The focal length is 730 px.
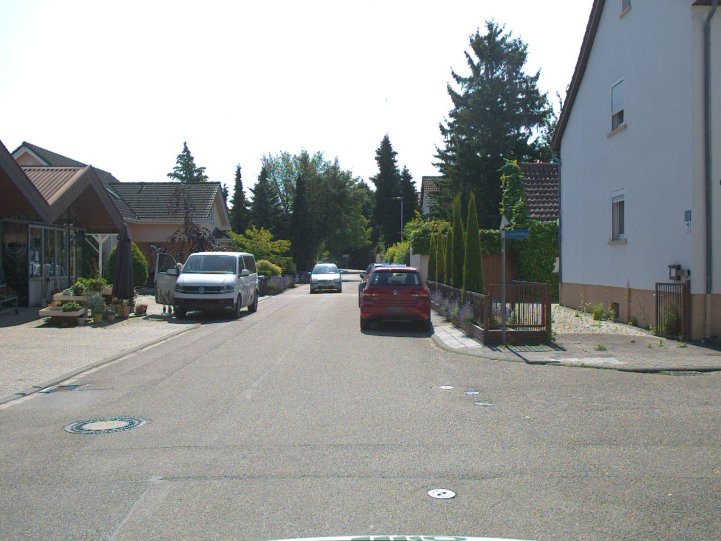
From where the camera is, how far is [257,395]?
8844 millimetres

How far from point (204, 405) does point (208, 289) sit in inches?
520

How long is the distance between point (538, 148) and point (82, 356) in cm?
4428

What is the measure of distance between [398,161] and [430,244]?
137ft

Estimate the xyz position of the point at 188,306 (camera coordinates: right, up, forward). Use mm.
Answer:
(-4983, -998, 21161)

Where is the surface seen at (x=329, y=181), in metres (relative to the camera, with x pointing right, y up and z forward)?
(-2.90, 7.93, 68.15)

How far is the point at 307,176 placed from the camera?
65.8 meters

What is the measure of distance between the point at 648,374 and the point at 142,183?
4195cm

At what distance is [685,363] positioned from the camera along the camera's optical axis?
11583 millimetres

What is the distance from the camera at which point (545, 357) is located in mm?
12397

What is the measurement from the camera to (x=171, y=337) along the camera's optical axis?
16.8 m

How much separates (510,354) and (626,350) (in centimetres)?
206

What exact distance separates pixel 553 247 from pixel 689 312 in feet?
46.6

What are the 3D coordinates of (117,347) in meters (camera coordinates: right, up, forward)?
(-4.92, -1.49, 14.79)

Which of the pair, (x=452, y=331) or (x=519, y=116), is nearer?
(x=452, y=331)

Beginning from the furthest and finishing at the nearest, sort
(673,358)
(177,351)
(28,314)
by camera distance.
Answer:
1. (28,314)
2. (177,351)
3. (673,358)

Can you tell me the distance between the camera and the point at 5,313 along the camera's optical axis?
21.5 meters

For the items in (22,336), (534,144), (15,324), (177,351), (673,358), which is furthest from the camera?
(534,144)

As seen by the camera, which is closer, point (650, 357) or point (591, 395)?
point (591, 395)

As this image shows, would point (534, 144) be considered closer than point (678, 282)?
No

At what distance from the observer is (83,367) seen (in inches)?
472

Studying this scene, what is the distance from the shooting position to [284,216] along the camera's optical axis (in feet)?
205

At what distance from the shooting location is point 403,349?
45.1 feet
